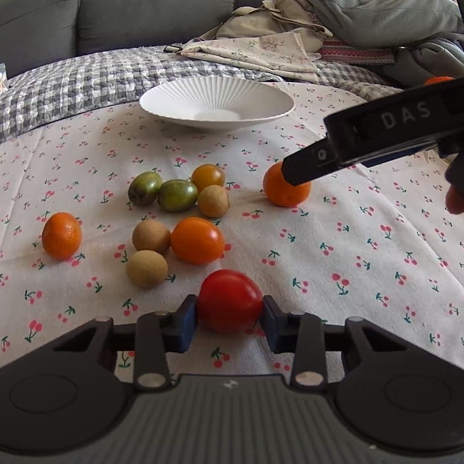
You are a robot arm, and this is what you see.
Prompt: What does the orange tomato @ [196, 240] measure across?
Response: It measures about 0.037m.

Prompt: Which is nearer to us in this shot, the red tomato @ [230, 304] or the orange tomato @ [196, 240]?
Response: Should be the red tomato.

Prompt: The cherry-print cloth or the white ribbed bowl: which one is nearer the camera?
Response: That's the cherry-print cloth.

